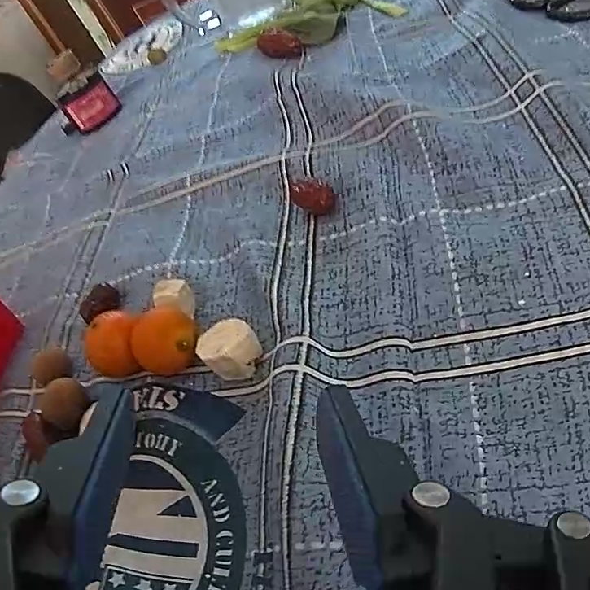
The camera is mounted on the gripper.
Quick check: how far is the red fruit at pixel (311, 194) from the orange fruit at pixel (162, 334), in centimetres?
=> 10.6
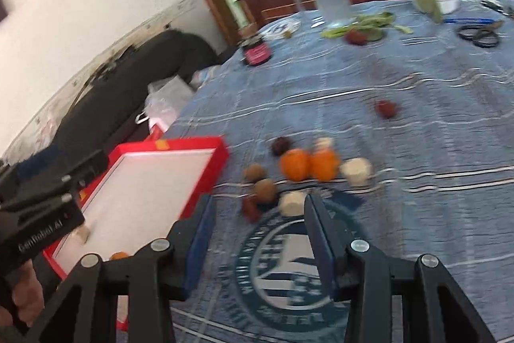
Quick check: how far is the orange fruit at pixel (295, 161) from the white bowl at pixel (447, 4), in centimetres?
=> 49.6
